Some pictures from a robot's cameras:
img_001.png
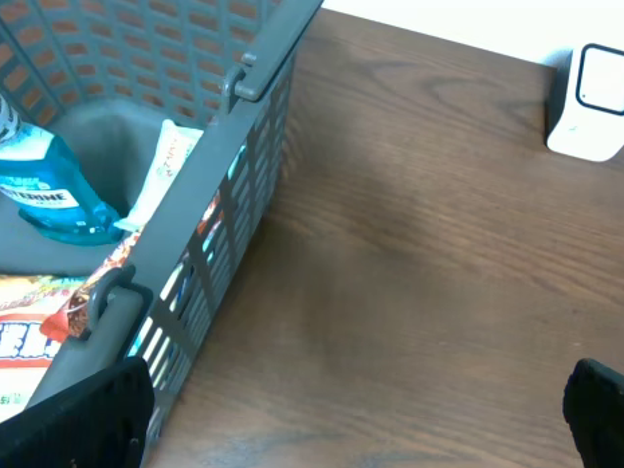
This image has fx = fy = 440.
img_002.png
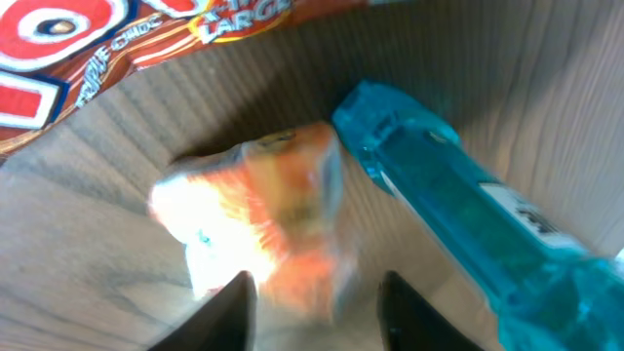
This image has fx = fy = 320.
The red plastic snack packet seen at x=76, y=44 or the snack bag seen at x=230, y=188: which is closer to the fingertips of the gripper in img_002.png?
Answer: the snack bag
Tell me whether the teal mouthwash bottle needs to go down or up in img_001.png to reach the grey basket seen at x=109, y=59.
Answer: up
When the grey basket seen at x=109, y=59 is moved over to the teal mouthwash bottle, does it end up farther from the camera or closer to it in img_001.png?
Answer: closer
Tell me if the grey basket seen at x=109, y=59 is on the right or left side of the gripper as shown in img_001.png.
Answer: left
